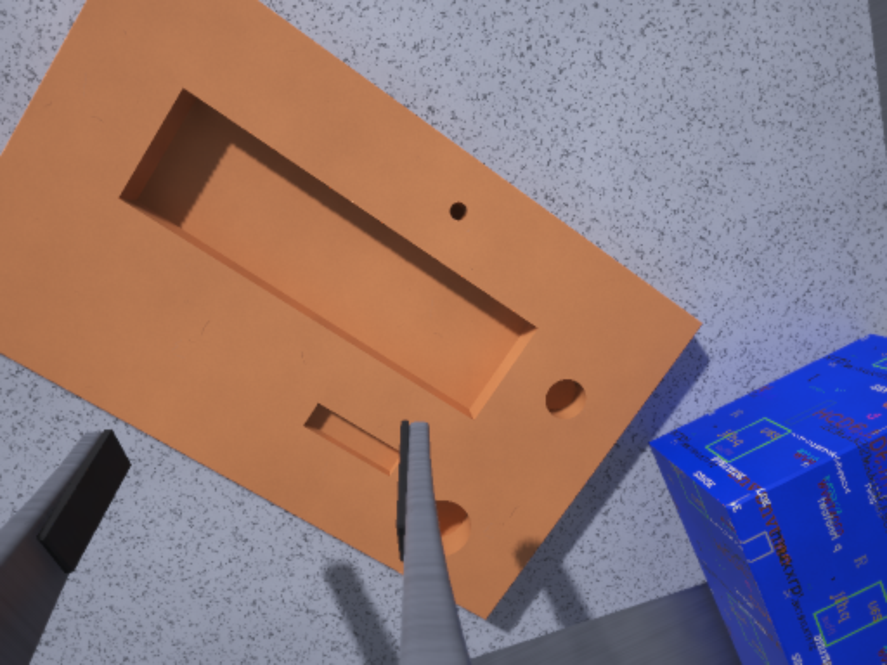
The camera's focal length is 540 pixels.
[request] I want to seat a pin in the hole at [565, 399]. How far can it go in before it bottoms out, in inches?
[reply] 0.4 inches
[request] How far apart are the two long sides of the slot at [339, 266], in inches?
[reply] 1.4 inches
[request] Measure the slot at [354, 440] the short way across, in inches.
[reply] 0.4 inches
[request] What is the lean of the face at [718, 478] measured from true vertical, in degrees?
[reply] 0°
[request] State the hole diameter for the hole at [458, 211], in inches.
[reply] 0.2 inches
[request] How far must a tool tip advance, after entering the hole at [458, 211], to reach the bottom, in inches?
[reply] 0.4 inches
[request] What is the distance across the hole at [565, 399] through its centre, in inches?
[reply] 0.5 inches
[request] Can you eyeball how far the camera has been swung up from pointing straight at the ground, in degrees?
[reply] 12°
